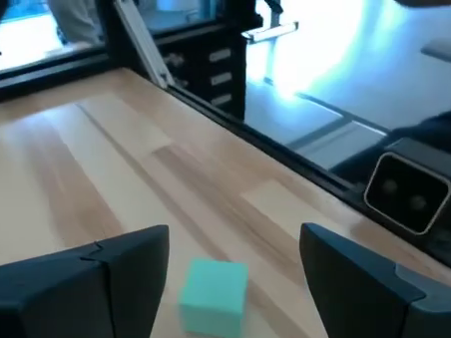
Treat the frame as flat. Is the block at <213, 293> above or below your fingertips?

Below.

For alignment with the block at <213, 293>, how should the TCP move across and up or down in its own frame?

Left by 6mm, down by 43mm.

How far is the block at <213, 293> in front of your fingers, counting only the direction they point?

26mm.

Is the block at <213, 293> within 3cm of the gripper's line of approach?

No.

